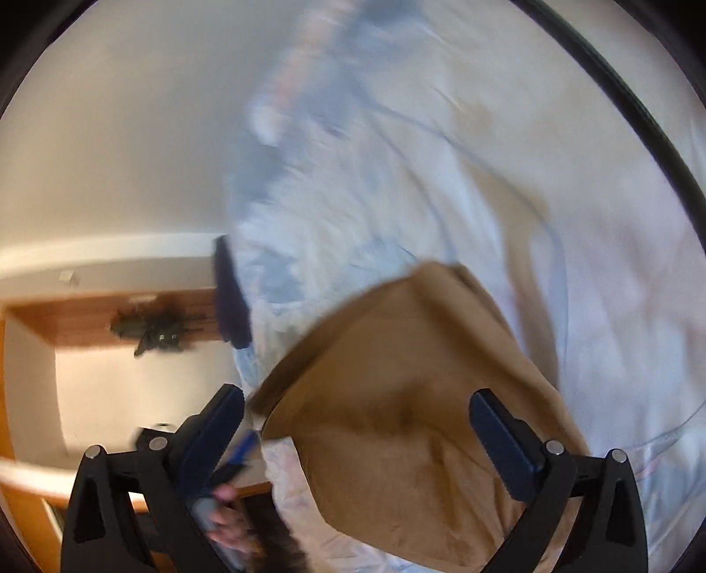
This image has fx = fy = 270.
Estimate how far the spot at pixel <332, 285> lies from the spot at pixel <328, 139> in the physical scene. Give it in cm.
16.1

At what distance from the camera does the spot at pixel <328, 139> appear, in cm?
25.0

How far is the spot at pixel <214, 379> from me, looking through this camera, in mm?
1937

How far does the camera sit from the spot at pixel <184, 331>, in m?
1.492

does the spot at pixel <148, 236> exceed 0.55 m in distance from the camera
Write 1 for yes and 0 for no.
1

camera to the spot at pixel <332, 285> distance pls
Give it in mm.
300

